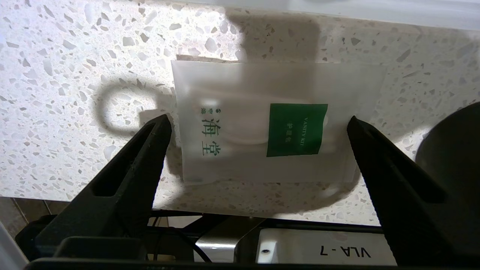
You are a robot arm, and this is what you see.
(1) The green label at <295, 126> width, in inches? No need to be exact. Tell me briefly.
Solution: The width of the green label at <295, 126> is 1 in.
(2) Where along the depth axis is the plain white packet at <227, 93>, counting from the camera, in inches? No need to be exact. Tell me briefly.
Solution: In this image, the depth of the plain white packet at <227, 93> is roughly 5 in.
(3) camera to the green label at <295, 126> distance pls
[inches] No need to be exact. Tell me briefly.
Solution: The green label at <295, 126> is at a depth of 5 in.
